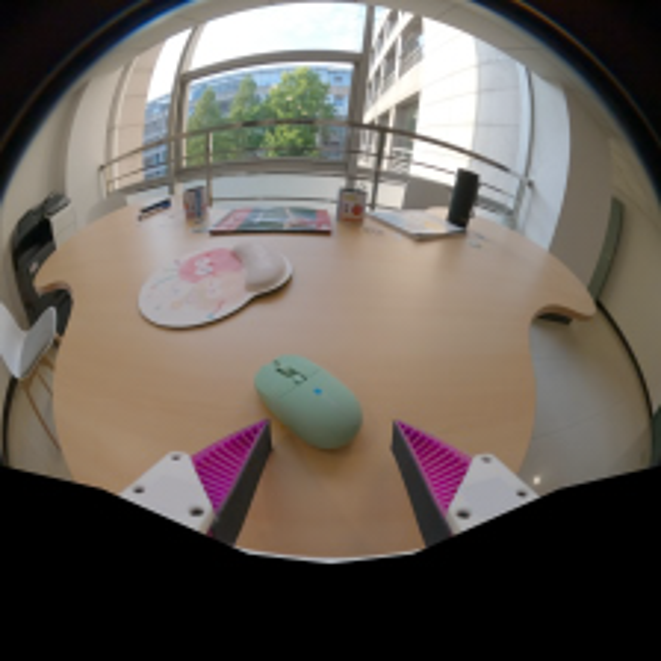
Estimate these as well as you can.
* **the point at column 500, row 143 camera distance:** 1.683 meters
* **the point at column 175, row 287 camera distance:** 0.339 meters
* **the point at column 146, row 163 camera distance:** 1.502 meters
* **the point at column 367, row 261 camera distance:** 0.452 meters
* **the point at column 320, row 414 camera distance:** 0.184 meters
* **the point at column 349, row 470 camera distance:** 0.179 meters
